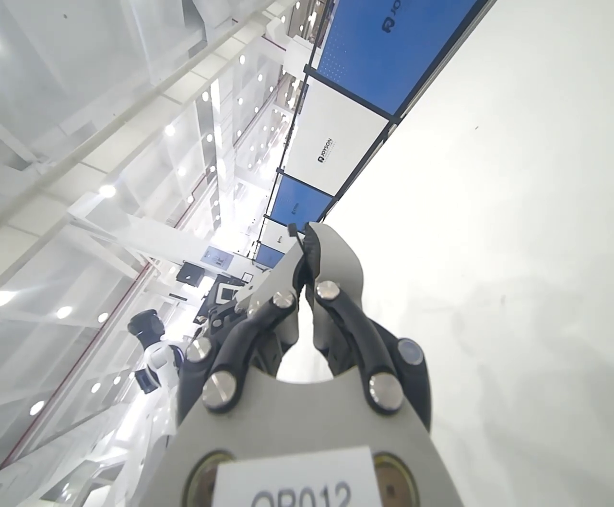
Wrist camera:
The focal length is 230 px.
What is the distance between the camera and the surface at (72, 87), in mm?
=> Around 4128 millimeters
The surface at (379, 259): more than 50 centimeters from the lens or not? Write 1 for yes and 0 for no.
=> 0
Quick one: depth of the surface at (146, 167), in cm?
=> Around 556.9 centimeters
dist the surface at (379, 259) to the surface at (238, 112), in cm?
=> Around 886.1 centimeters
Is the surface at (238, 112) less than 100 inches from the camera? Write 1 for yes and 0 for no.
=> 0
